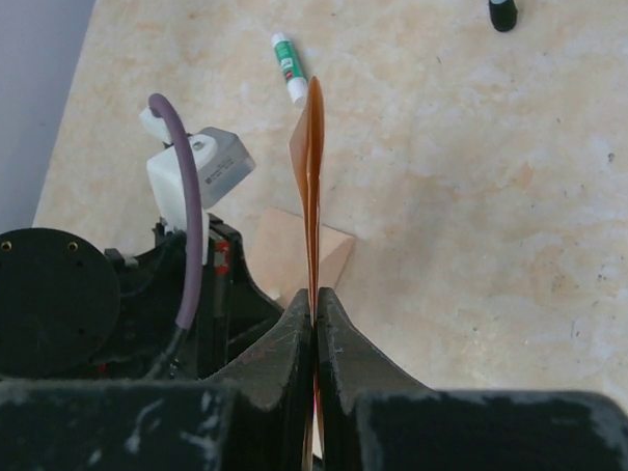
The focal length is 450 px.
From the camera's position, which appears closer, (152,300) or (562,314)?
(152,300)

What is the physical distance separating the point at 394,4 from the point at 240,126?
200 millimetres

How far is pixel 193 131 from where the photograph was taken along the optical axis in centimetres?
53.3

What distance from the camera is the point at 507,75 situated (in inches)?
13.54

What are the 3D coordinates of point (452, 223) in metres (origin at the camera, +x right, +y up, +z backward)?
(0.110, 0.010, -0.354)

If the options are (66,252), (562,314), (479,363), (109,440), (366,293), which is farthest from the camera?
(366,293)

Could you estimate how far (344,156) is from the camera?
0.42 meters

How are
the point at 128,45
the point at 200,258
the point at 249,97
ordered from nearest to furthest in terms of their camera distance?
the point at 200,258
the point at 249,97
the point at 128,45

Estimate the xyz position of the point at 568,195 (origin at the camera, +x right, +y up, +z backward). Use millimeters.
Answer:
(181, 28, -311)

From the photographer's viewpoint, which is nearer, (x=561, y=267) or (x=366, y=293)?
(x=561, y=267)

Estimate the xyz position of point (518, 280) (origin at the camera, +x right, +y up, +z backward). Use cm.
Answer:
(15.0, -3.3, -32.3)

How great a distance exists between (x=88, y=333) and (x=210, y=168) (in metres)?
0.11

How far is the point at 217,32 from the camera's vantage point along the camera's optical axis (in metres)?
0.53

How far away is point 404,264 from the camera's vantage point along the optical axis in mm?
372

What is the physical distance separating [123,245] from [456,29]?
0.46 meters

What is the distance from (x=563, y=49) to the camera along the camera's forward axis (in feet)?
1.06

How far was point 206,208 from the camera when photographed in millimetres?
257

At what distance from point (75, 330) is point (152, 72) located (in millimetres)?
504

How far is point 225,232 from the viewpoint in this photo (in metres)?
0.27

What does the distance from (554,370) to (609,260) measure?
84mm

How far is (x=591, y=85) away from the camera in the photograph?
0.31 m

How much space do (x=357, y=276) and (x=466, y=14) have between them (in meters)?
0.24

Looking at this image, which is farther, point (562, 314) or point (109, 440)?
point (562, 314)
